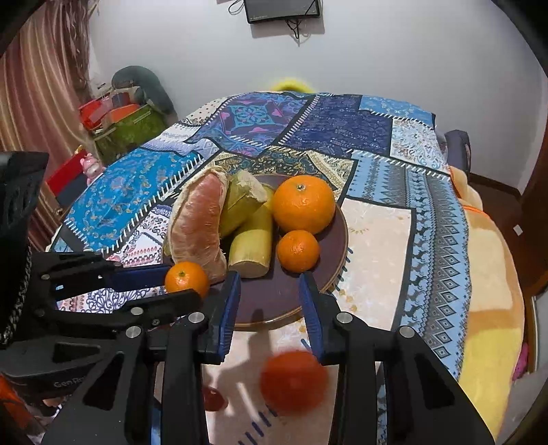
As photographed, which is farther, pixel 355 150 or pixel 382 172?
pixel 355 150

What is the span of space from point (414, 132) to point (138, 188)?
1.743 ft

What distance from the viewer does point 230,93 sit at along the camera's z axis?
117.3 centimetres

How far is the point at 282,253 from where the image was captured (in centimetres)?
18.0

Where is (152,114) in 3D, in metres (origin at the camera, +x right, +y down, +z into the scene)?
(-0.853, -0.837, 1.244)

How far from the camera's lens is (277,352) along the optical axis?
0.14 m

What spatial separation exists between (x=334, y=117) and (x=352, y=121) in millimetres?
47

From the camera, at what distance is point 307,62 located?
2.998 feet

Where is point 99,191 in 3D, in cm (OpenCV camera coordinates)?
(-31.6, -6.6, 30.2)

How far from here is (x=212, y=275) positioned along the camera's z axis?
180 millimetres

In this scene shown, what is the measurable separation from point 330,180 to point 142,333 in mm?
287

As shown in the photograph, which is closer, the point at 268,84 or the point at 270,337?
the point at 270,337

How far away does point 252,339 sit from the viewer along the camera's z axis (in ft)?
0.50

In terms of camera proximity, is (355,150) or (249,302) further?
(355,150)

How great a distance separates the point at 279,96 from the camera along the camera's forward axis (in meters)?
0.49

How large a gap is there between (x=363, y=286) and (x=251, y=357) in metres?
0.11

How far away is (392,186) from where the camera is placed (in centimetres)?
25.7
